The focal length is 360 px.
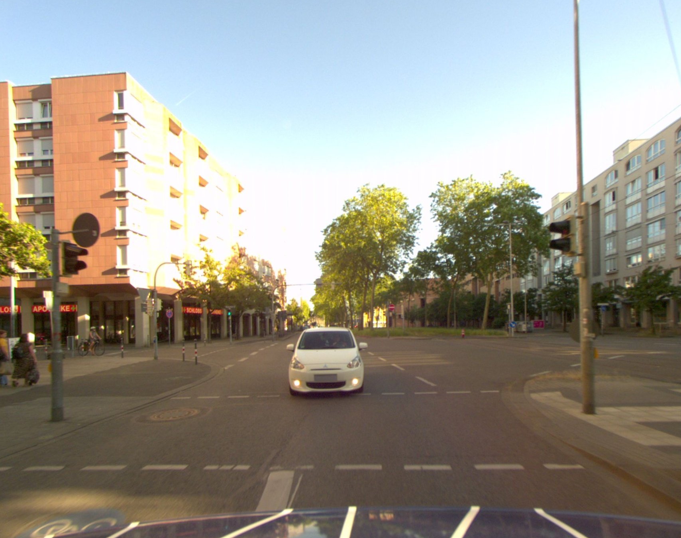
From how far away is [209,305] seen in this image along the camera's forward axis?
1327 inches

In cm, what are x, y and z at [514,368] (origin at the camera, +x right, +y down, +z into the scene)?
(588, 332, 1164)

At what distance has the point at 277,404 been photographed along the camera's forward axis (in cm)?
754

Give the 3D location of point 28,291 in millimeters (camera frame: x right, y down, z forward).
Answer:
(-25121, 1945, 30299)

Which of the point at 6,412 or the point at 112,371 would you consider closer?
the point at 6,412

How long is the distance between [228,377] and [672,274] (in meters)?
38.5

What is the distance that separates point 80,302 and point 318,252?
34.9 meters

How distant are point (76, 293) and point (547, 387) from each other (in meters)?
34.1

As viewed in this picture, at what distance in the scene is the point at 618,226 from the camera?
4380cm

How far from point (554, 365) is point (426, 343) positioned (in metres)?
13.8

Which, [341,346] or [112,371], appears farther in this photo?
[112,371]

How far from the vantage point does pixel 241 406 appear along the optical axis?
24.7 feet

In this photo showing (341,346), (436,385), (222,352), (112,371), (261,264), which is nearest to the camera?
(436,385)

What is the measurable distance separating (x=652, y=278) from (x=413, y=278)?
38.9m

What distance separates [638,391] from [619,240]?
46.0m

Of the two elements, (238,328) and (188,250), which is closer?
(188,250)

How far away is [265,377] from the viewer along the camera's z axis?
450 inches

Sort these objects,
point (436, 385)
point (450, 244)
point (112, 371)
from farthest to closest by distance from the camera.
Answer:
point (450, 244) > point (112, 371) > point (436, 385)

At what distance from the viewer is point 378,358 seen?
16.3 meters

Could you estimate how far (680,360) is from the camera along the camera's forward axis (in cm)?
1283

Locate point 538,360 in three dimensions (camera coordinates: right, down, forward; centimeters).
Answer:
(793, 362, 1380)

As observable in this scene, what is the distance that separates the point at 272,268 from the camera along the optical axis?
210 feet

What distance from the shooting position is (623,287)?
36.5 metres
